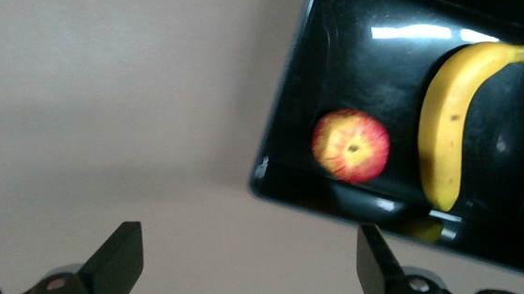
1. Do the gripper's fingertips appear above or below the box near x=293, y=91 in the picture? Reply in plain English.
The gripper's fingertips appear below the box near x=293, y=91 in the picture.
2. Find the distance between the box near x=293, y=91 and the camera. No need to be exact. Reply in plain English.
Its depth is about 400 mm.
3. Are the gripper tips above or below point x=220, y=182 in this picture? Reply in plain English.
In the picture, the gripper tips are below point x=220, y=182.
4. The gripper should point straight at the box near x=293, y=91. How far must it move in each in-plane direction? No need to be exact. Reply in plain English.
The offset is 33 mm right and 55 mm up.
